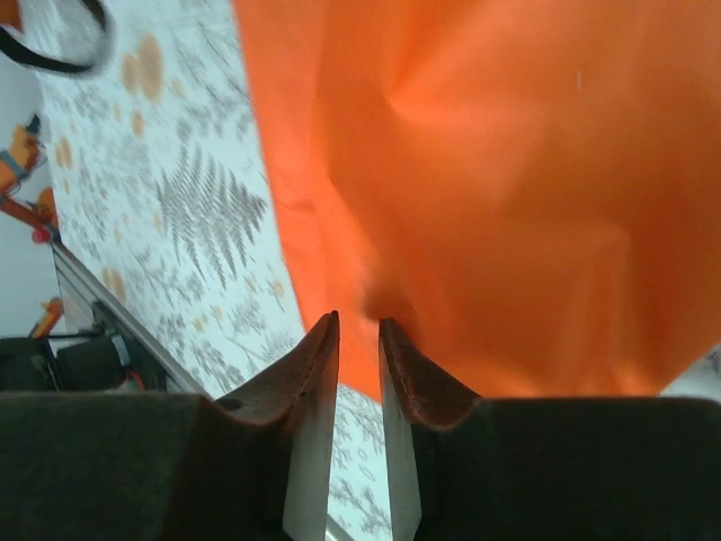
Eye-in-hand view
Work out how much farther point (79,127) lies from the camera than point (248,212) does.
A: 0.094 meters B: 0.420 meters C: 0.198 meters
C: 0.198 meters
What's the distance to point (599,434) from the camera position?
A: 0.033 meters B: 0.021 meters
A: 0.033 meters
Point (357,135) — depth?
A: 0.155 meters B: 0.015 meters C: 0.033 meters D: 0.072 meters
A: 0.155 meters
